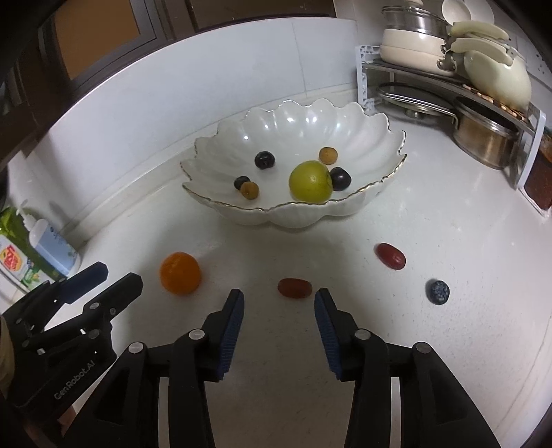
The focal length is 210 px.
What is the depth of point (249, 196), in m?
0.256
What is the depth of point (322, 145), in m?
0.313
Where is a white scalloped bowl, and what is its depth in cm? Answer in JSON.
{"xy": [294, 131], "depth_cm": 33.2}
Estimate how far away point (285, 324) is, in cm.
17.0
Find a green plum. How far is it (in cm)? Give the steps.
Location: (309, 179)
Edges: (288, 181), (331, 181)
Size in the image = 331 - 288 = 43 px
Actual size ~ 4.5 cm
Depth = focal length * actual size / size in the image = 210 * 4.5 / 43 = 22.0 cm
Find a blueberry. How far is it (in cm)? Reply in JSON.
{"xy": [340, 176], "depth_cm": 22.9}
